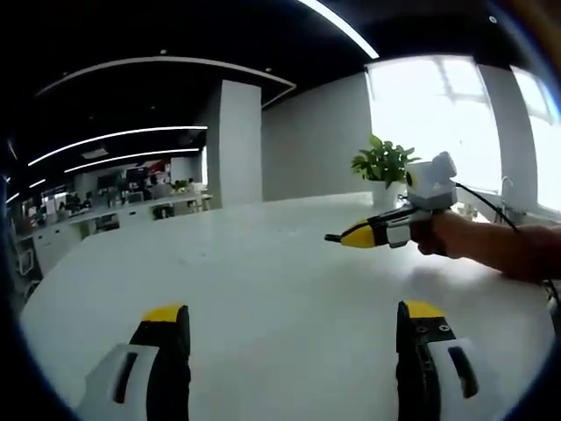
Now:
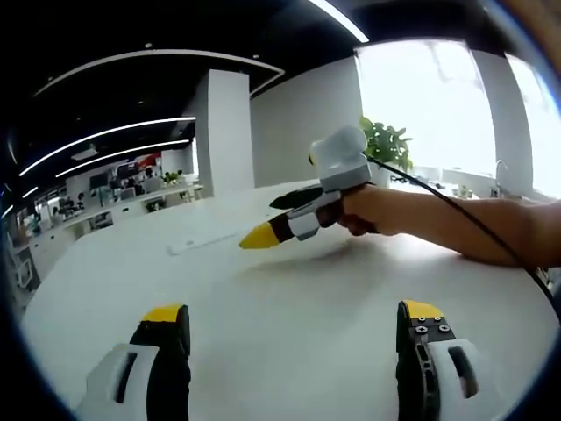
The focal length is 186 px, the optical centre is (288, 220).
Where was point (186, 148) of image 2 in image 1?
[196, 157]
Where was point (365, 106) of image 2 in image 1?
[374, 124]
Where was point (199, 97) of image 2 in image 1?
[211, 107]
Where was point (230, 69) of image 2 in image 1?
[242, 81]
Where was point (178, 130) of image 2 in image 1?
[188, 138]
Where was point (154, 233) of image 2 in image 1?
[163, 241]
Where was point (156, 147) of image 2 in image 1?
[166, 154]
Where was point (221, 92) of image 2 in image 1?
[233, 103]
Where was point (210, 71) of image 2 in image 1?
[223, 81]
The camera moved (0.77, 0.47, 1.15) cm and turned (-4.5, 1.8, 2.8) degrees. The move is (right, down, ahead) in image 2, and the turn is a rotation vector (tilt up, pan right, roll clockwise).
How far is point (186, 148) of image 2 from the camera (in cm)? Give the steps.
In image 1: (196, 157)
Lens distortion: too large to triangulate
Depth by eye ≈ 488.8 cm
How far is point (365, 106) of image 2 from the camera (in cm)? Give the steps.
In image 1: (374, 124)
Lens distortion: too large to triangulate
Depth by eye ≈ 212.4 cm
